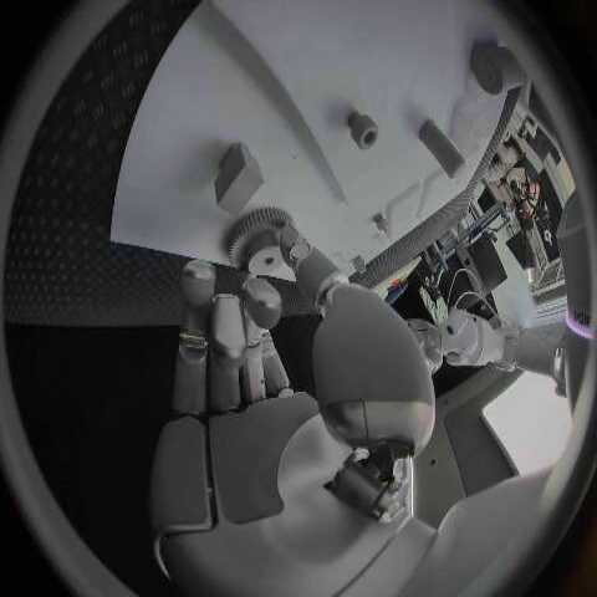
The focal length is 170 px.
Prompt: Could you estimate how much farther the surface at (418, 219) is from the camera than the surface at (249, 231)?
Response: 141 mm.

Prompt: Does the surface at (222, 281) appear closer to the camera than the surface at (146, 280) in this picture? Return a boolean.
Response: False

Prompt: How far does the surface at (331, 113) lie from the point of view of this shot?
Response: 61 mm.

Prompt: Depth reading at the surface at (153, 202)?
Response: 68 mm.

